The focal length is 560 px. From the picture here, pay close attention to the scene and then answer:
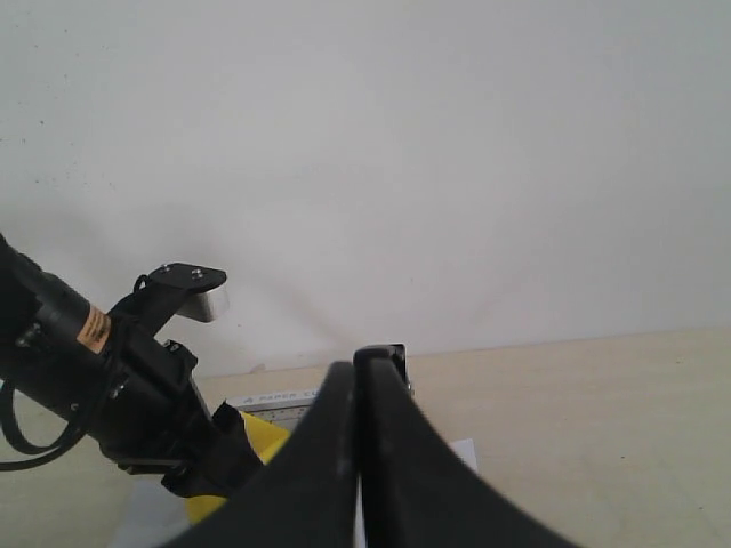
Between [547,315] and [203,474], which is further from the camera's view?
[547,315]

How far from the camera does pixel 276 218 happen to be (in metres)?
0.65

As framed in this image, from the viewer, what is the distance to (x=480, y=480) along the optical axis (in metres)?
0.07

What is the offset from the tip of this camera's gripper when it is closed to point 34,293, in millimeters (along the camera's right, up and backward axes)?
(-165, 10, -165)

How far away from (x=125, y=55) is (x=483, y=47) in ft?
1.24

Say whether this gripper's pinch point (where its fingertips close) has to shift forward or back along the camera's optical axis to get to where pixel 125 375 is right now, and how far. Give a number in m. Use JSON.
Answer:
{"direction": "forward", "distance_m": 0.197}

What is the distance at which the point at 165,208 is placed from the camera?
2.154 ft

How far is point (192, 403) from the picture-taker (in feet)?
1.13

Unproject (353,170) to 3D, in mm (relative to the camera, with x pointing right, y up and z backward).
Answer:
(-12, 89, -626)

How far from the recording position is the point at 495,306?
2.180 ft

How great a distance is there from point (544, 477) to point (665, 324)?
300 mm

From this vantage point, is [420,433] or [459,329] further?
[459,329]

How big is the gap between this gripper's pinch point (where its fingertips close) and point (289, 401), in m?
0.46

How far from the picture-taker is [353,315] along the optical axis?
68.2 cm

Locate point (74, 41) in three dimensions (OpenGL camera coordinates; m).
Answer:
(-0.308, 0.222, -0.605)

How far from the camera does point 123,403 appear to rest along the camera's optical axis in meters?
0.31

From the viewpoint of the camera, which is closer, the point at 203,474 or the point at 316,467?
the point at 316,467

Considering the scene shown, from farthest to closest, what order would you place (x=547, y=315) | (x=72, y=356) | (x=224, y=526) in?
(x=547, y=315) > (x=72, y=356) > (x=224, y=526)

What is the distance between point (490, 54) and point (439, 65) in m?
0.05

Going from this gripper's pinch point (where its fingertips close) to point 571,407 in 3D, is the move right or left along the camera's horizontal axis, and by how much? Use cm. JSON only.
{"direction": "right", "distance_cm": 20.0}

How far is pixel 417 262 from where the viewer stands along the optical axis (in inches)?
25.76

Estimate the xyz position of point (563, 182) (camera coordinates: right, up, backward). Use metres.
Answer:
(0.217, 0.074, -0.613)

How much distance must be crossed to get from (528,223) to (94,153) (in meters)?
0.50

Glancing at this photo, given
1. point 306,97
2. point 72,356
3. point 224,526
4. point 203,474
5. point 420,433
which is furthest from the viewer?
point 306,97

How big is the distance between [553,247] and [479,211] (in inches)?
3.69

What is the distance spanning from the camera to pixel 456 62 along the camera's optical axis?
22.92 inches

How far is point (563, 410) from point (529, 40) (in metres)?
0.37
